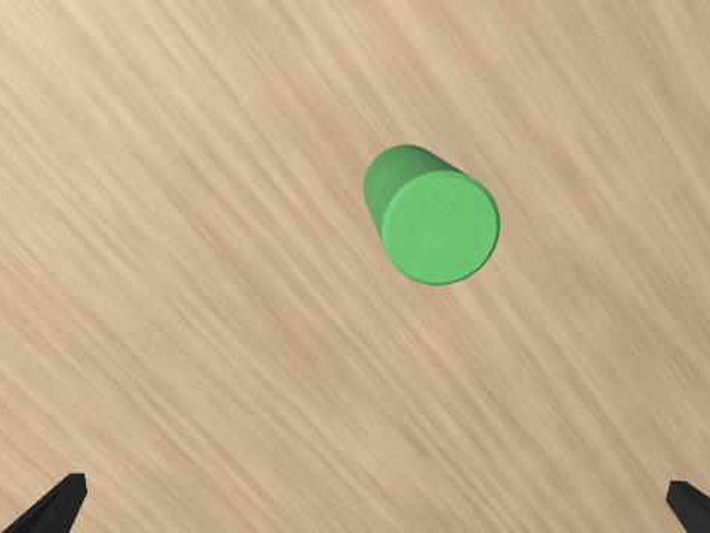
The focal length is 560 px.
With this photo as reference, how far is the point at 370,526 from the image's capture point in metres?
0.245

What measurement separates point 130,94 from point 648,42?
0.563ft

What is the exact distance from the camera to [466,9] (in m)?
0.183

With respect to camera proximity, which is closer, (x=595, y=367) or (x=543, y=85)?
(x=543, y=85)

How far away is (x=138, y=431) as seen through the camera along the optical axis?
0.224 metres

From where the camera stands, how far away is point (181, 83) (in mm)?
184

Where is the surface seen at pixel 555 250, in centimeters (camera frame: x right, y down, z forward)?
(7.3, -0.6, 21.0)

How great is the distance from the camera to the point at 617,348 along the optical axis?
224 mm

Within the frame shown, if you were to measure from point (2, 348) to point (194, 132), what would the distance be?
116mm

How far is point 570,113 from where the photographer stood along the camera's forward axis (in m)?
0.195

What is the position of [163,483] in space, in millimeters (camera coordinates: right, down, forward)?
(-82, 93, 233)

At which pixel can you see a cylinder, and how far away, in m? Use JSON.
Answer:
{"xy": [431, 215], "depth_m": 0.137}

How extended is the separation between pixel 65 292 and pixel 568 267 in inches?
7.41

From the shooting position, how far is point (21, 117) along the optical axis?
18.4 centimetres

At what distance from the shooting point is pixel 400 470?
236 millimetres

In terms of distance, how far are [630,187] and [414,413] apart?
116mm

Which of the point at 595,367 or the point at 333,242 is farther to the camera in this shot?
the point at 595,367
